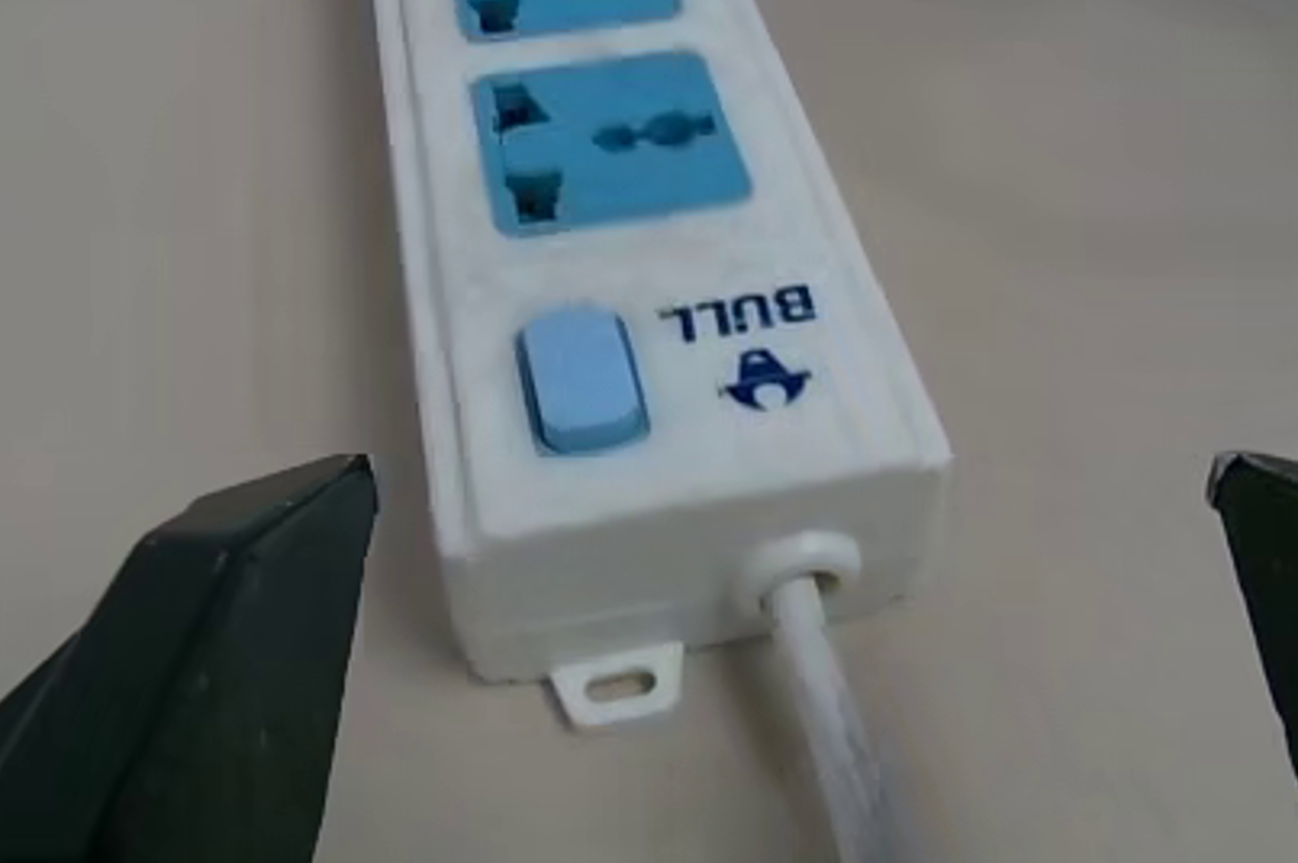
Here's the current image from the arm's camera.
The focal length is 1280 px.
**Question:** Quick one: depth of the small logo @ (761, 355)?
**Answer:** ~144 millimetres

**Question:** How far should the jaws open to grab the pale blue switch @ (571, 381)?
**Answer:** ~13 millimetres

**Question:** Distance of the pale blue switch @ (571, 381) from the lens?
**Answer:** ~139 millimetres

